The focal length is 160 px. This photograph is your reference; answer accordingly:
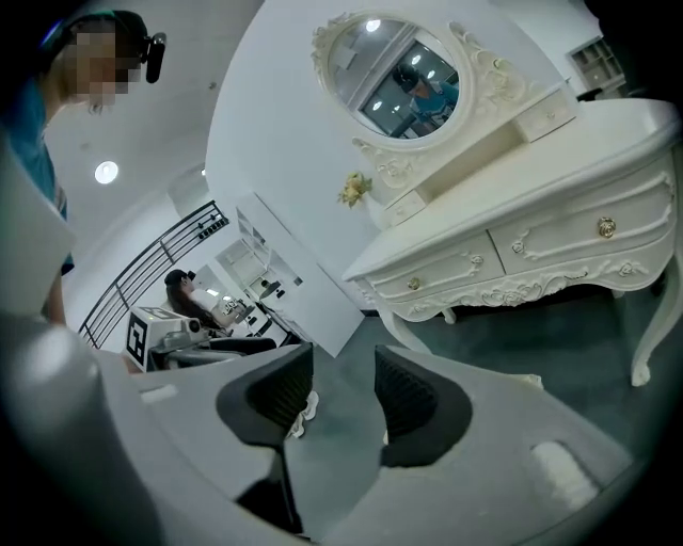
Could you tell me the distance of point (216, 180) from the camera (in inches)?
80.94

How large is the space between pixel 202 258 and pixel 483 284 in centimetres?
424.5

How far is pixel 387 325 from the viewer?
0.65 m

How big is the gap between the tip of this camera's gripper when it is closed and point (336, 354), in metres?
1.71

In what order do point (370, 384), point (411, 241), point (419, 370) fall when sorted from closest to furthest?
point (419, 370), point (411, 241), point (370, 384)

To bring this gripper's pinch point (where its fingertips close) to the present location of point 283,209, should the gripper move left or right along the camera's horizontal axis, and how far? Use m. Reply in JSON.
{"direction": "left", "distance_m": 0.535}

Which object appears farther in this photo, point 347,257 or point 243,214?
point 243,214

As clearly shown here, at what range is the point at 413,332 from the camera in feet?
3.67

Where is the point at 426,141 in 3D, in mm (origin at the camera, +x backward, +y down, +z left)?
(-436, -473, -306)

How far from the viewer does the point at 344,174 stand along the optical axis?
2.552ft

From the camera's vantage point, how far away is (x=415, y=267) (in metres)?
0.37

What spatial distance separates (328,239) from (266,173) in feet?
2.68

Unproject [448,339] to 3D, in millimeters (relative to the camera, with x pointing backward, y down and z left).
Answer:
(-841, 414, -670)

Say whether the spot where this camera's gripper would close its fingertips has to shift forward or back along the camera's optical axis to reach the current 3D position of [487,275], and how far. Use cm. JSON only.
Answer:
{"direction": "forward", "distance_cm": 16.4}

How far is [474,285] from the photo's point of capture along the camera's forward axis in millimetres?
304

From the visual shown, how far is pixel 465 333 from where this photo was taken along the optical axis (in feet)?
2.57

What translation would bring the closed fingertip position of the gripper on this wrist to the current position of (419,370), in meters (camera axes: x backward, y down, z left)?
(0.041, -0.006, -0.045)

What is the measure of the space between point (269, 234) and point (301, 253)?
39.3cm

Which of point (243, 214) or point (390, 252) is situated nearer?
point (390, 252)

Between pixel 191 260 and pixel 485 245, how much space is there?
4.34 metres

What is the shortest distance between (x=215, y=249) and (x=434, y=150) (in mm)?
4057

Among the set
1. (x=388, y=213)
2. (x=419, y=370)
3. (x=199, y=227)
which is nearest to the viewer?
(x=419, y=370)

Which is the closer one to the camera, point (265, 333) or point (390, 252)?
point (390, 252)

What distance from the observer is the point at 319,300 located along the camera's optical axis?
1.65m

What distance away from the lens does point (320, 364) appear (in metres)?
1.64

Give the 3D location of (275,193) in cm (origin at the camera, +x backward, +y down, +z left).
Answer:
(-130.3, -72.3, 58.8)

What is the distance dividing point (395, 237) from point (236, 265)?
3.89 m
